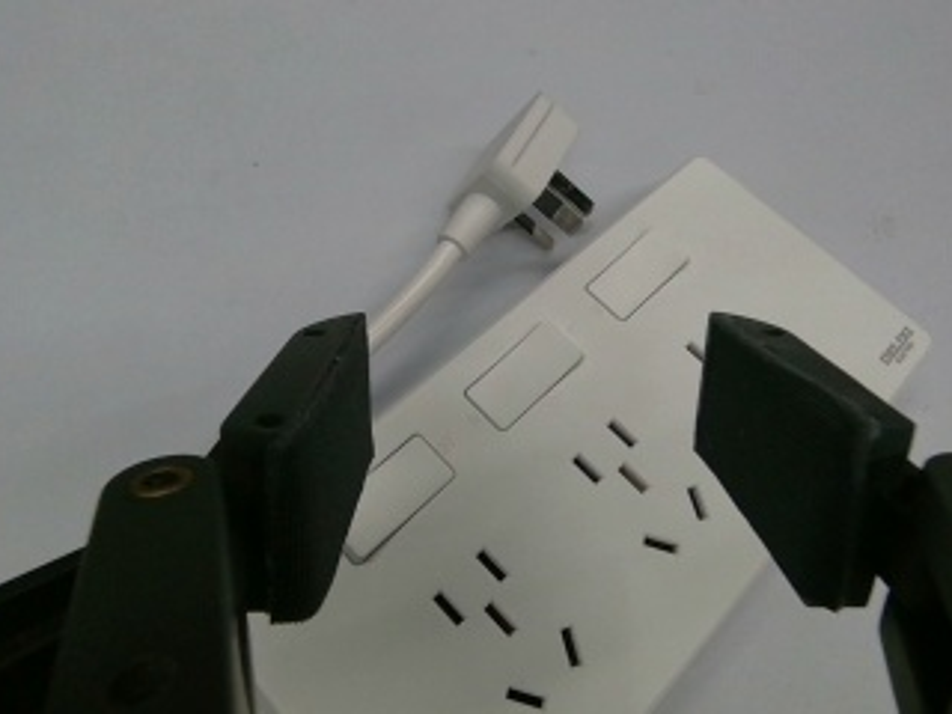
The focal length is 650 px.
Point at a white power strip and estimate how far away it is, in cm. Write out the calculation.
Location: (557, 554)
Endpoints: (427, 382), (724, 615)
Apparent size = sqrt((724 - 427)^2 + (615 - 382)^2) = 377 px
Physical size: about 8.5 cm
Depth = focal length * physical size / apparent size = 650 * 8.5 / 377 = 14.7 cm
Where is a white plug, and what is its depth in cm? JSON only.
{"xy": [519, 185], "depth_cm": 17.8}
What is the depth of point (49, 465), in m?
0.165
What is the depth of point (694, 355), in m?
0.167
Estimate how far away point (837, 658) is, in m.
0.163
